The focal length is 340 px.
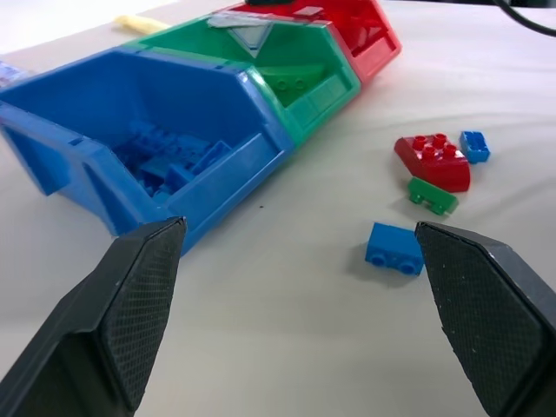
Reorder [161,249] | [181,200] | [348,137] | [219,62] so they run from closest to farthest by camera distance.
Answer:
[161,249]
[181,200]
[219,62]
[348,137]

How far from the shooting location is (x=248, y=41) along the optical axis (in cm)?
35.2

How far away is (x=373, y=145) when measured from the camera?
11.79 inches

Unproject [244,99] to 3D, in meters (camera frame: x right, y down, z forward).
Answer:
(-0.023, -0.077, 0.239)

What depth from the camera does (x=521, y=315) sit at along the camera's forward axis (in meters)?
0.061

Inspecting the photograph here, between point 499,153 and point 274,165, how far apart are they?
0.190m

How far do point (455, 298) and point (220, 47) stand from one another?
0.359m

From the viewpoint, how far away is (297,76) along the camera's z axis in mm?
303

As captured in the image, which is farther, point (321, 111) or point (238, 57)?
point (238, 57)

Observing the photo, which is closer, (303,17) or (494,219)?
(494,219)

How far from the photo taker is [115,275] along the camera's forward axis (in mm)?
65

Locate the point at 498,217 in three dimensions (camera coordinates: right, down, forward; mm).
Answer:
(146, 5, 225)

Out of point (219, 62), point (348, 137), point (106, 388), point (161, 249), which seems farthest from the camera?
point (348, 137)

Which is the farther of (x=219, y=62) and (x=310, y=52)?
(x=310, y=52)

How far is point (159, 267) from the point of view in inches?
3.17

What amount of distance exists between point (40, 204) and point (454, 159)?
32.3 centimetres

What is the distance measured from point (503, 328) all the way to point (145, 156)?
0.893 ft

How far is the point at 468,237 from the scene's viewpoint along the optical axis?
81 mm

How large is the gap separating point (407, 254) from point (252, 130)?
136 millimetres

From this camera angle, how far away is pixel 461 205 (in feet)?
0.775

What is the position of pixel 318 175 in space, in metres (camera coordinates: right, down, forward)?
(0.032, -0.027, 0.272)

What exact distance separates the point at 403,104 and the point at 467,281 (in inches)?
12.38

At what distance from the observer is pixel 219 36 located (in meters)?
0.360
